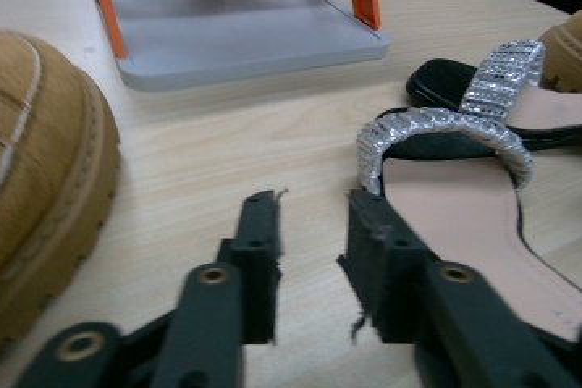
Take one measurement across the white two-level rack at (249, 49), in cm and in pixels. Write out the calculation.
Physical span: about 22.8 cm
Edges: (113, 46), (388, 46)
Span in the image = 388 - 113 = 275 px
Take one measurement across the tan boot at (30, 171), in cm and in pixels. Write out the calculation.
Physical span: about 11.8 cm
Edges: (30, 36), (30, 327)
Span in the image = 327 - 36 = 291 px
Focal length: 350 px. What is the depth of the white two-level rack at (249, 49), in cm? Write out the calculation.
Depth = focal length * physical span / span in the image = 350 * 22.8 / 275 = 29.0 cm
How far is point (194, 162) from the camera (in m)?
0.199
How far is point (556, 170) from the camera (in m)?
0.244
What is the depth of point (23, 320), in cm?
12.2
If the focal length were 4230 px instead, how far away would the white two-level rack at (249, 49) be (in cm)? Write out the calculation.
Depth = focal length * physical span / span in the image = 4230 * 22.8 / 275 = 350.7 cm
